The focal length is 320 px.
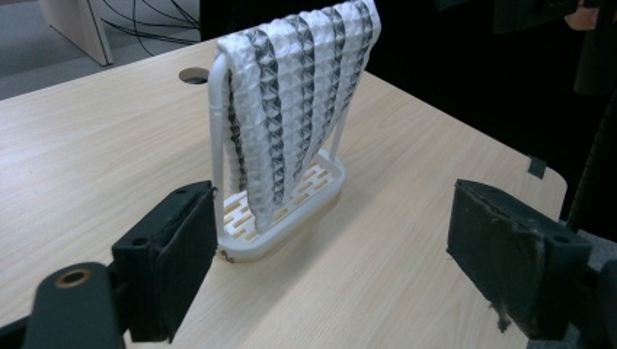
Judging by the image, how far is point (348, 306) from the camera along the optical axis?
0.274 metres

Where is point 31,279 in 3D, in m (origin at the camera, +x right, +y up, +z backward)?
(-0.218, -0.083, -0.247)

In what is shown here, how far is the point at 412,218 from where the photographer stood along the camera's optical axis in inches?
13.93

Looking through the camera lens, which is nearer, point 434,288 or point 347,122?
point 434,288

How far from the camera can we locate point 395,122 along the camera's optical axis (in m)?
0.476

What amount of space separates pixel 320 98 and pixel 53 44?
6.315ft

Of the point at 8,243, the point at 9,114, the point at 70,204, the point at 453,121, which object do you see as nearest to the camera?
the point at 8,243

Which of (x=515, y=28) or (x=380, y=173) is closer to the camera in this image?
(x=515, y=28)

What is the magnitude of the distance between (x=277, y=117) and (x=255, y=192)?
0.168 ft

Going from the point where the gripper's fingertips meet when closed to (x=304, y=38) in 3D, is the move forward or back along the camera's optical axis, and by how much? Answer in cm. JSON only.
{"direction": "forward", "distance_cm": 7.4}

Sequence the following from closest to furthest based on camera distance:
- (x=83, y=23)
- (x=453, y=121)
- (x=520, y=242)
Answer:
(x=520, y=242) → (x=453, y=121) → (x=83, y=23)

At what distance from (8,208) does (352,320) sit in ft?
1.061

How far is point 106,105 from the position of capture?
401 millimetres

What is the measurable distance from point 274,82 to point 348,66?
0.273 feet

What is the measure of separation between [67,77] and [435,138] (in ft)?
5.261

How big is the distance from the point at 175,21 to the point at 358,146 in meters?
1.890

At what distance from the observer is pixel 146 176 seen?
33.4 cm

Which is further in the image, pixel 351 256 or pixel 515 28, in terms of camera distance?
pixel 351 256

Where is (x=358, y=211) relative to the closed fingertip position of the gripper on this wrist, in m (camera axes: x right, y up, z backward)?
(0.045, -0.033, -0.235)

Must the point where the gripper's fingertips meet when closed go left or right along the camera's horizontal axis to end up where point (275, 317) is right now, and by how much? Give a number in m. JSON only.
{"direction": "left", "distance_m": 0.037}

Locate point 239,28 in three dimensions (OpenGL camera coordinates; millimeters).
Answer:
(-306, 648, -1392)

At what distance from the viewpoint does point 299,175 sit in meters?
0.257

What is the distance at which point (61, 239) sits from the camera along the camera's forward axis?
0.273m

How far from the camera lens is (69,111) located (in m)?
0.382

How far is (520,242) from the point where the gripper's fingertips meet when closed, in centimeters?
6.1

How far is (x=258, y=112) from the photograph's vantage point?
17.5 centimetres

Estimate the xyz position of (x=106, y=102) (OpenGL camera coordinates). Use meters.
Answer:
(-0.260, 0.093, -0.404)
